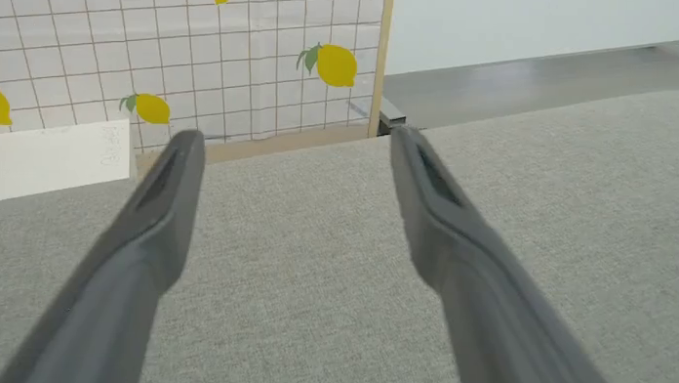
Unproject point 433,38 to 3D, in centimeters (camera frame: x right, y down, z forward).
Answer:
(22.5, -36.4, 112.6)

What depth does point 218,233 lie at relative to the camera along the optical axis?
0.892ft

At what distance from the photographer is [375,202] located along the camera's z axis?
30.6 cm

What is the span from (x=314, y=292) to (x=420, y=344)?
53mm

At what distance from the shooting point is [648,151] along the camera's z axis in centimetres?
38.5

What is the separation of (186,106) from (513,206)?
2.065 feet

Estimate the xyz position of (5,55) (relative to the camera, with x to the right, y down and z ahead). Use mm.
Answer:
(-495, -197, 629)

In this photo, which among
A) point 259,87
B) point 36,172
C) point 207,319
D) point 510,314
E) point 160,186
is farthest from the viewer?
point 259,87

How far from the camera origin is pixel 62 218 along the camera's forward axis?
276 millimetres

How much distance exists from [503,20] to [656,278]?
1.047 metres

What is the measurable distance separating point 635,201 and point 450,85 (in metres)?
0.997

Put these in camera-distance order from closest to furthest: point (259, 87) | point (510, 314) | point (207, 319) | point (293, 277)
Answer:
1. point (510, 314)
2. point (207, 319)
3. point (293, 277)
4. point (259, 87)

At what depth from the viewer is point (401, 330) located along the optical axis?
229 mm

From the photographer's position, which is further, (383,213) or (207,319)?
(383,213)

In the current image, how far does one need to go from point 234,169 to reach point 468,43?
3.267ft

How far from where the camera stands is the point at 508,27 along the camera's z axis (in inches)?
46.95

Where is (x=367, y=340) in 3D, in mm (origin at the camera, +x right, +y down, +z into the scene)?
(11, 64, 223)

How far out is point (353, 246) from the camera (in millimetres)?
270

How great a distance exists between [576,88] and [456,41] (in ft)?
1.215

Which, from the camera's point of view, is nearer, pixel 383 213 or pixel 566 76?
pixel 383 213

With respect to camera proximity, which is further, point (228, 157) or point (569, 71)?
point (569, 71)

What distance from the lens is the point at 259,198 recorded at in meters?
0.302

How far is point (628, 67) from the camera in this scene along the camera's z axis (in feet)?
4.630
